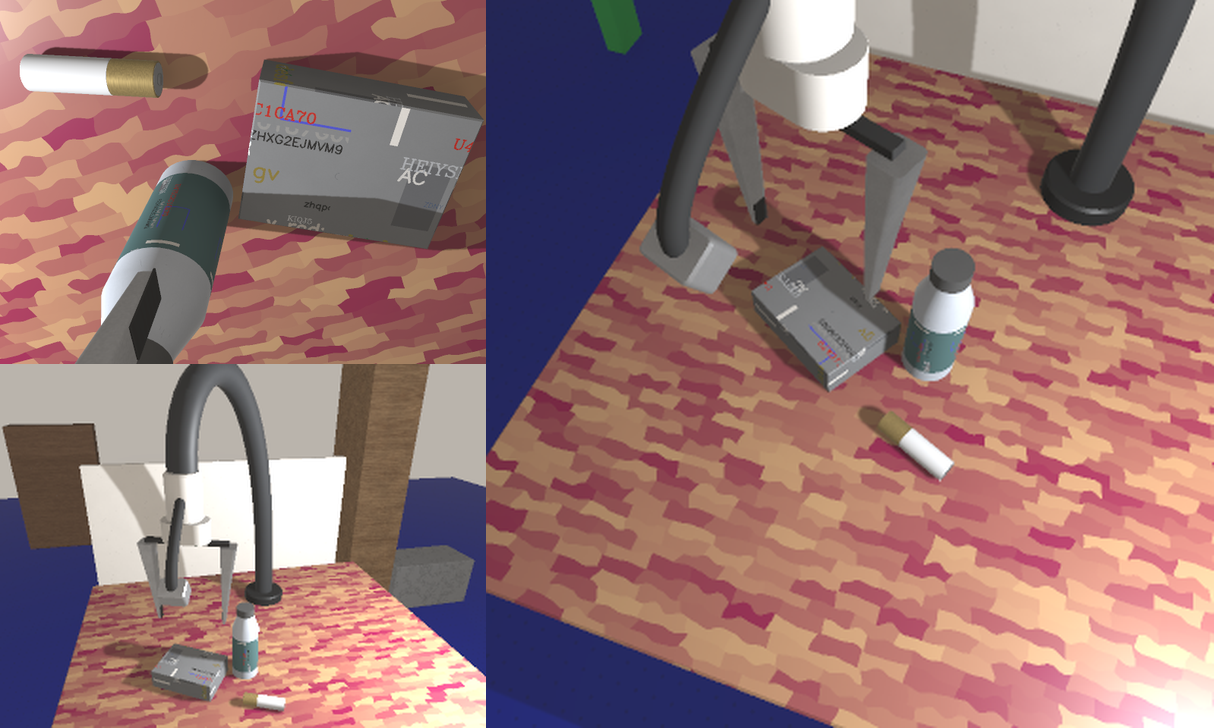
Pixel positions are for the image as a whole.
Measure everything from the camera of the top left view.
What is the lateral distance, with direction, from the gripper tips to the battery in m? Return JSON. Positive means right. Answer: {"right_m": -0.110}
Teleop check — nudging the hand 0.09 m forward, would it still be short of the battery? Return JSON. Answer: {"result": true}
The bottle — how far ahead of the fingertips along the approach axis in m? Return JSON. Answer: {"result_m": 0.062}
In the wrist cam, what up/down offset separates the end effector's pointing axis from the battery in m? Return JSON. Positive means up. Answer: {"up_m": 0.018}
